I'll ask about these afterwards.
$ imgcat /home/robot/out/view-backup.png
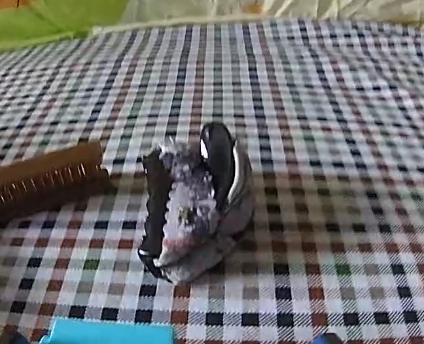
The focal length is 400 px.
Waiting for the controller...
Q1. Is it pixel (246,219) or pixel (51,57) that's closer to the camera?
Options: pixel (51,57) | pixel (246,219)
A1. pixel (246,219)

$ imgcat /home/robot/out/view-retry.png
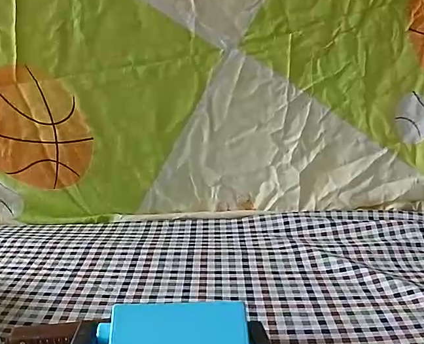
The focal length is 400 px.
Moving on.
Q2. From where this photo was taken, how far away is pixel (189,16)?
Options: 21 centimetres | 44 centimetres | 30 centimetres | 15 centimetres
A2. 44 centimetres

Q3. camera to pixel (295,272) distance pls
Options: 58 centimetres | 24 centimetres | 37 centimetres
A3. 37 centimetres

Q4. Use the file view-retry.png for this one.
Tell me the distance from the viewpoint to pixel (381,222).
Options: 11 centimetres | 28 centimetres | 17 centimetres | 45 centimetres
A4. 45 centimetres

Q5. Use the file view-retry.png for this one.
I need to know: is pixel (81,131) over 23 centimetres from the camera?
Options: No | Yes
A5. Yes

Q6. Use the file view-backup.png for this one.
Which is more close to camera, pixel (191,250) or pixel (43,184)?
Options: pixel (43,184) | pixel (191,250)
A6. pixel (191,250)

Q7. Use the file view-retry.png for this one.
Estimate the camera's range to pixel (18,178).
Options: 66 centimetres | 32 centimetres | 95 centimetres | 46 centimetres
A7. 46 centimetres

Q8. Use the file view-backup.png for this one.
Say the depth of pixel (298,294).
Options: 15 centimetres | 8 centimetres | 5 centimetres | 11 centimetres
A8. 15 centimetres

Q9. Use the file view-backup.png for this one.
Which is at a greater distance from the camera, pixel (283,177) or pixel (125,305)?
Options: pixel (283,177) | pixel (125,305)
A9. pixel (283,177)

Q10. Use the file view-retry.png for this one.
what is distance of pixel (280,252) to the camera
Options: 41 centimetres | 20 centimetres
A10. 41 centimetres

